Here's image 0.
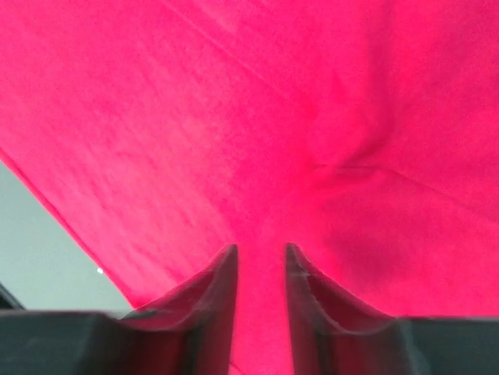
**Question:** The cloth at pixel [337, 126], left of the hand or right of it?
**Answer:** right

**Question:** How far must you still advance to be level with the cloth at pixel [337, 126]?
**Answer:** approx. 2.7 inches

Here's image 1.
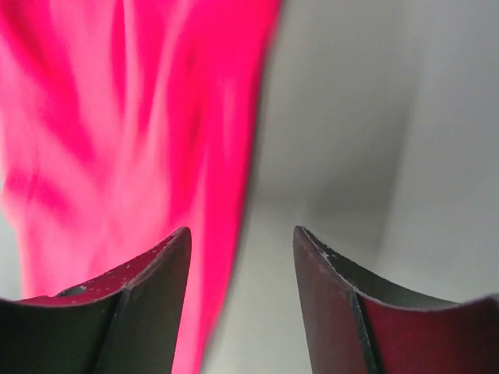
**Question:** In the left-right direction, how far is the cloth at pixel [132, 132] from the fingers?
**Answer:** left by 2.6 inches

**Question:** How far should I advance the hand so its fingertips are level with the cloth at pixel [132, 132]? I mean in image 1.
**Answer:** approx. 2.6 inches

